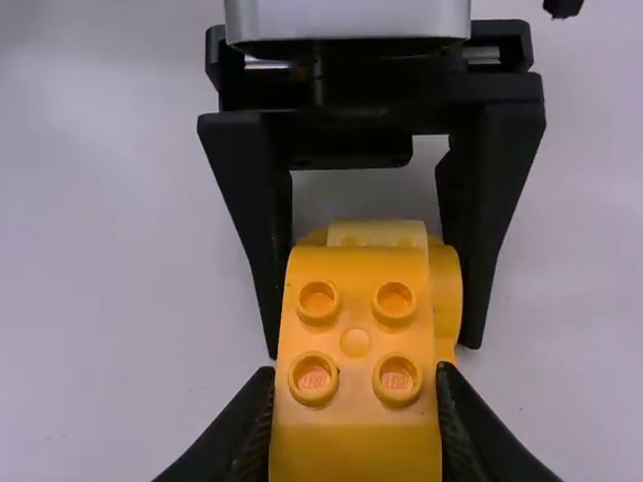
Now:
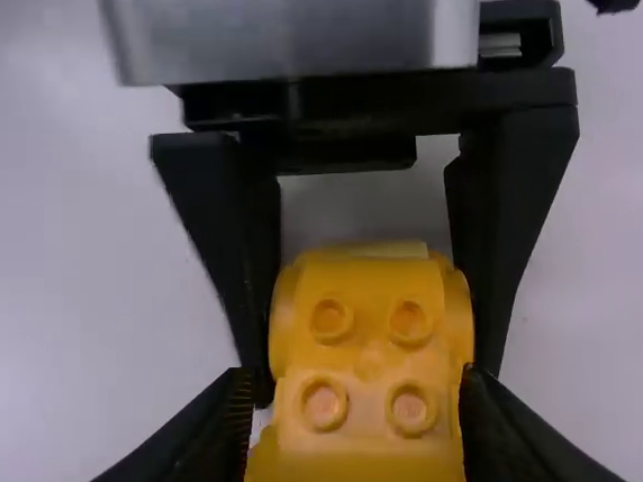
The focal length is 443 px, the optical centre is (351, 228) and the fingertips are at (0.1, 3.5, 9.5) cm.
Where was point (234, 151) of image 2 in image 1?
[271, 129]
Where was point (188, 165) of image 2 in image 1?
[231, 142]
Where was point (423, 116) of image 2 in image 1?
[421, 109]
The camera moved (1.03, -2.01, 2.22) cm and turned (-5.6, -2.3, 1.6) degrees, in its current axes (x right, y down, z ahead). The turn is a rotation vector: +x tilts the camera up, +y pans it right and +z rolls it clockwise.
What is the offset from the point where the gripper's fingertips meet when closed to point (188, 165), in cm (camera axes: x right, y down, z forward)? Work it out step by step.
In image 1: (231, 142)
Lens distortion: small
Corrected for the turn = (231, 142) rotated by (5.6, 2.3, -1.6) degrees = (244, 100)
Disparity in y = 100 - 165 = -65 px
Pixels from centre = 100 - 228 = -128 px
Depth = (focal length · move down - pixels from centre · move ahead) / disparity = (443 · (-2.01) - (-128) · 2.22) / (-65) = (-890.43 - (-284.16)) / (-65) = -606.27 / (-65) = 9.3 cm
Right of the camera = (x - centre x) · depth / focal length = (188 - 351) · 9.3 / 443 = -3.4 cm
Down from the camera = (y - centre y) · depth / focal length = (165 - 228) · 9.3 / 443 = -1.3 cm
Offset = (right, down, depth) - fingertips = (-3.4, -1.3, 9.3) - (0.1, 3.5, 9.5) = (-3.5, -4.8, -0.2) cm
Is that point where the fingertips would close? no
